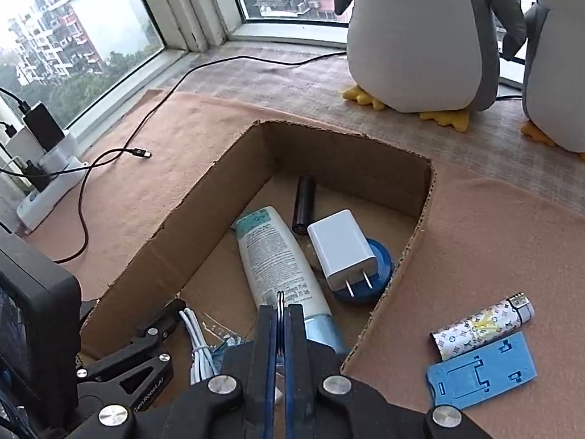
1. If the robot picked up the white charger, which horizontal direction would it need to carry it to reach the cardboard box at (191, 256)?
left
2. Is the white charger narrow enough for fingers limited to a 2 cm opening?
nope
